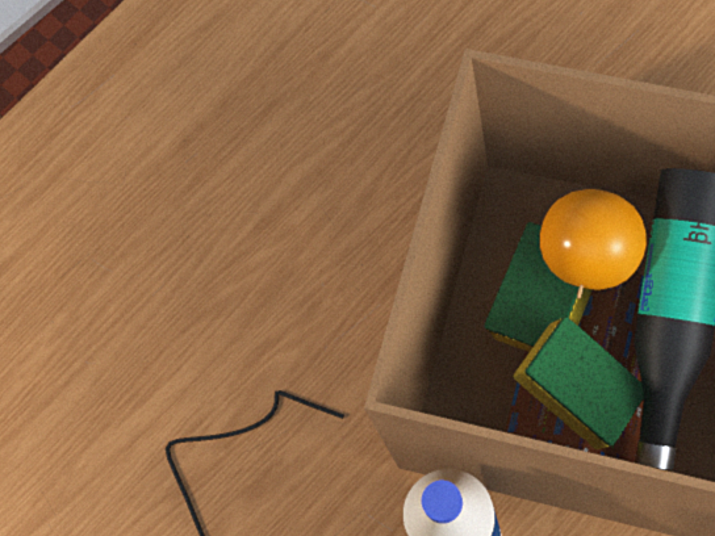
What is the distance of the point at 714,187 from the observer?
112.6 cm

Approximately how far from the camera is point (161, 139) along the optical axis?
1.425 metres

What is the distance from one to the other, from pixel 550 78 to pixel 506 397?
0.969 feet

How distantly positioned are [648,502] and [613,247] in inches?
7.79

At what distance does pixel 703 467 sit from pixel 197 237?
50.6cm

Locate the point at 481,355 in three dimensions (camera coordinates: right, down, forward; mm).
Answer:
(110, 78, 1306)

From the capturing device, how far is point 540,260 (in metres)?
1.206

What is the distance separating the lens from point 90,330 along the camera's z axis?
53.97 inches

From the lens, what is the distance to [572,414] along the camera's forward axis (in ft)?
3.746

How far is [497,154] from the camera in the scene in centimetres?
133.3

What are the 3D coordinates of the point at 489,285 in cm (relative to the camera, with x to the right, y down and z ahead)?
(11.9, 1.6, 132.6)

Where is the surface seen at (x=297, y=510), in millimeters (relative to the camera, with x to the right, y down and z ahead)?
(-52, 211, 1287)

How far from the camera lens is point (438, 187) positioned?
45.02 inches

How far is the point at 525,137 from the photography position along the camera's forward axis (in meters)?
1.280

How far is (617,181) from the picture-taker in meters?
1.316
